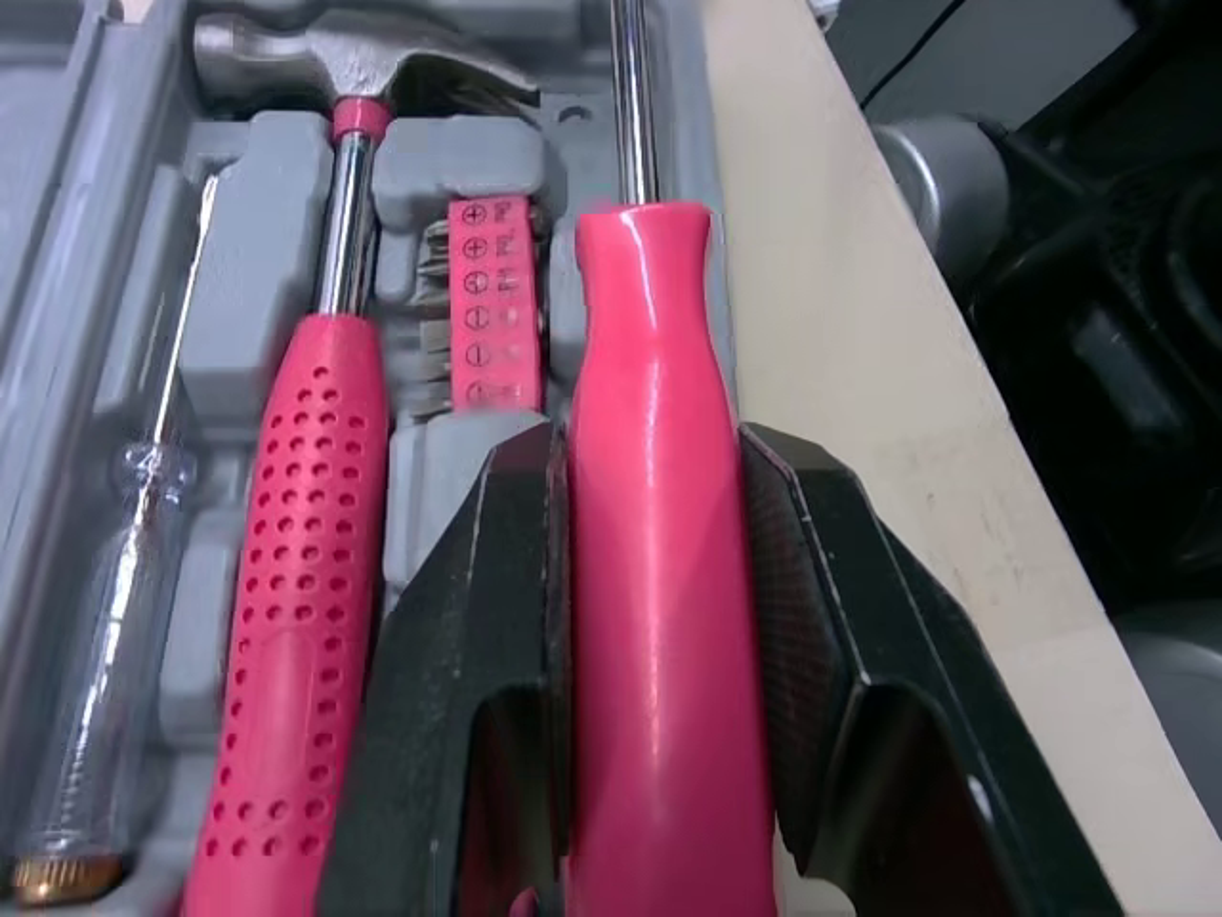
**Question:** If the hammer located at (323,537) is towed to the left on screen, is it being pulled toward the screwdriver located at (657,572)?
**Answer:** no

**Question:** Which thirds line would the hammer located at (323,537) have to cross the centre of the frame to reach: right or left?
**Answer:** right

